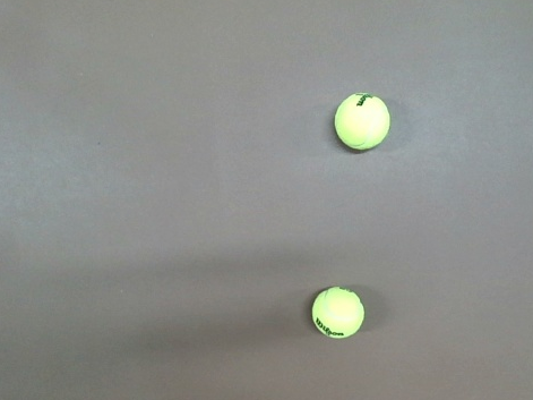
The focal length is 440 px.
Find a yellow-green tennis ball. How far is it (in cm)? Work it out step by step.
Location: (362, 115)
Endpoints: (362, 93), (362, 149)
Size in the image = 149 - 93 = 56 px
Real size ≈ 6.5 cm
Distance from the camera = focal length · real size / size in the image = 440 · 6.5 / 56 = 51.1 cm
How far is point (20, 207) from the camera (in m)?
0.606
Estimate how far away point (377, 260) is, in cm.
60.9
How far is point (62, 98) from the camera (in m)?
0.578
